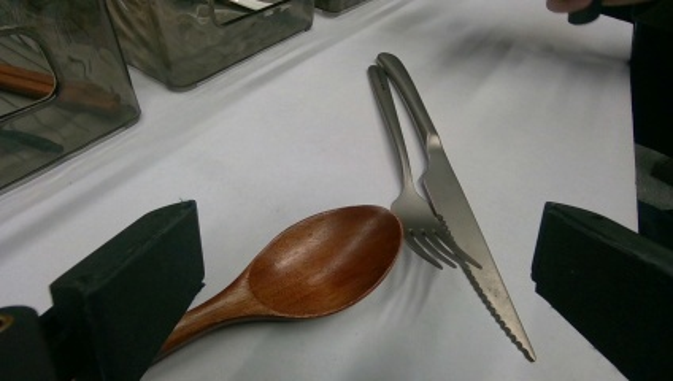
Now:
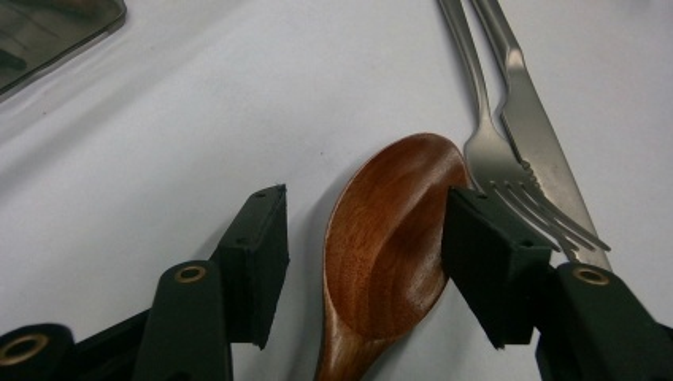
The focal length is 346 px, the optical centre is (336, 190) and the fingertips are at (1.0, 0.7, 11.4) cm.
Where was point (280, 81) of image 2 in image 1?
[250, 160]
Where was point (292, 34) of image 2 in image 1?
[263, 127]
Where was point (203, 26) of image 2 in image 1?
[196, 122]
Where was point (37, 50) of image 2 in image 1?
[72, 139]
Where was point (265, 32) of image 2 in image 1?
[242, 126]
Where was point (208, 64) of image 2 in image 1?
[197, 148]
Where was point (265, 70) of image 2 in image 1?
[240, 152]
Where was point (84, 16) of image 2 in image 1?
[109, 117]
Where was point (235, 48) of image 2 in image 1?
[218, 137]
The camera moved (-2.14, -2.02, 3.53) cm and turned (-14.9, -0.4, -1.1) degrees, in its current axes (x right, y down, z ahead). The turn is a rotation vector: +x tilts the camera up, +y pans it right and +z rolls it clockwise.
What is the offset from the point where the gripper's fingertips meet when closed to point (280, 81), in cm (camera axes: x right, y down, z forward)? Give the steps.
In image 1: (250, 160)
Lens distortion: small
Corrected for the turn = (250, 160) rotated by (14.9, 0.4, 1.1) degrees = (249, 63)
Shift in x = 249 - 280 = -31 px
Pixels from centre = 249 - 336 = -87 px
Depth = (focal length * move right - pixels from centre * move ahead) / shift = (346 * (-2.14) - (-87) * 3.53) / (-31) = (-740.44 - (-307.11)) / (-31) = -433.33 / (-31) = 14.0 cm
Right of the camera = (x - centre x) * depth / focal length = (280 - 336) * 14.0 / 346 = -2.3 cm
Down from the camera = (y - centre y) * depth / focal length = (81 - 190) * 14.0 / 346 = -4.4 cm
Offset = (right, down, depth) - fingertips = (-2.3, -4.4, 14.0) - (1.0, 0.7, 11.4) = (-3.3, -5.1, 2.6) cm
Between the fingers? no
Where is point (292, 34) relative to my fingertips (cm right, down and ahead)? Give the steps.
In image 1: (263, 127)
Lens distortion: small
Corrected for the turn = (263, 127) rotated by (14.9, 0.4, 1.1) degrees = (261, 26)
Shift in x = 261 - 292 = -31 px
Pixels from centre = 261 - 336 = -75 px
Depth = (focal length * move right - pixels from centre * move ahead) / shift = (346 * (-2.14) - (-75) * 3.53) / (-31) = (-740.44 - (-264.75)) / (-31) = -475.69 / (-31) = 15.3 cm
Right of the camera = (x - centre x) * depth / focal length = (292 - 336) * 15.3 / 346 = -1.9 cm
Down from the camera = (y - centre y) * depth / focal length = (34 - 190) * 15.3 / 346 = -6.9 cm
Offset = (right, down, depth) - fingertips = (-1.9, -6.9, 15.3) - (1.0, 0.7, 11.4) = (-2.9, -7.6, 3.9) cm
Between the fingers? no
